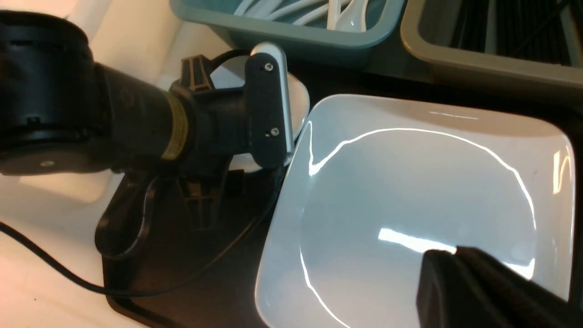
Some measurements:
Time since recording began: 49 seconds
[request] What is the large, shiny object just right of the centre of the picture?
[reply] A white square plate
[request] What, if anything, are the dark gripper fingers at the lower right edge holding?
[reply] They do not appear to be holding anything.
[request] The point at column 438, row 108 closer than the point at column 223, row 73? Reply YES or NO.
[reply] YES
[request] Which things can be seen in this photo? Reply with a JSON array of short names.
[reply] ["white square plate", "black robot arm", "black cable", "teal bin", "white plastic utensils", "brownish-grey bin", "small white rounded object", "dark gripper fingers"]
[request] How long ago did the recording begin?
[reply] 49 seconds
[request] More than 60 cm between the camera and the plate at pixel column 418, row 191? Reply YES or NO.
[reply] NO
[request] Depth reading at the point at column 508, row 40, in centimeters?
[reply] 43.1
